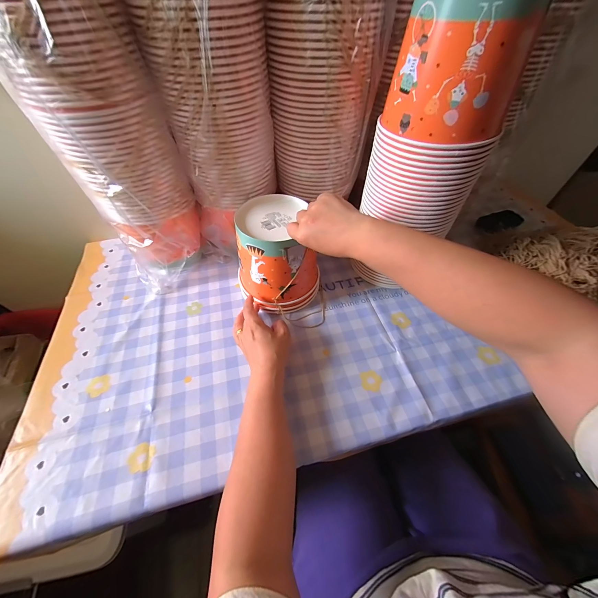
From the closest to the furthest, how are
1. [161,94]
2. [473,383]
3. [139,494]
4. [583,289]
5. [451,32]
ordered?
1. [451,32]
2. [139,494]
3. [161,94]
4. [473,383]
5. [583,289]

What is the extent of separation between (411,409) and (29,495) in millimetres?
527

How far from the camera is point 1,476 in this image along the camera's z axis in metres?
0.335

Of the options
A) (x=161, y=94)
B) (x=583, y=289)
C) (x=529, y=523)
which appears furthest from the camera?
(x=529, y=523)

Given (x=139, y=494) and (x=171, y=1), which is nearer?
(x=171, y=1)

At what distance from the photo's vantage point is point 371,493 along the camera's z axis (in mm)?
438

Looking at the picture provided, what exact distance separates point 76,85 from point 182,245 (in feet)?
0.860

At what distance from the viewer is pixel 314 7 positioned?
0.299m

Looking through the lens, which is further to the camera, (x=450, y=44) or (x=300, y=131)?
(x=300, y=131)

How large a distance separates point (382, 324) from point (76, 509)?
1.681 feet

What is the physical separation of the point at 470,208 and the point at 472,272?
0.502 metres

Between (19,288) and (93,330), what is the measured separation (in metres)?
0.596

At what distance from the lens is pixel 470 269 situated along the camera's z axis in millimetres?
232

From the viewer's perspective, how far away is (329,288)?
536 millimetres

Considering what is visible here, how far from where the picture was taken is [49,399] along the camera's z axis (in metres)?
0.399

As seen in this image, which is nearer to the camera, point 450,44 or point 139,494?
point 450,44

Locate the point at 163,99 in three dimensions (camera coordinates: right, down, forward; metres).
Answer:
(-0.197, -0.290, 0.367)

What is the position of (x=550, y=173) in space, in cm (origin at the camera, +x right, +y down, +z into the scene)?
(104.1, -51.8, 104.8)

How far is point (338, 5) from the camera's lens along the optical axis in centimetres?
30.3

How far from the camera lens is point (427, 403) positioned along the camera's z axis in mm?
390

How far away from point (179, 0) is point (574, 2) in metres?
0.526

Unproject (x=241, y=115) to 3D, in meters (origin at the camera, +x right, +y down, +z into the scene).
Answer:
(-0.081, -0.257, 0.354)

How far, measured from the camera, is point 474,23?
24.5 cm
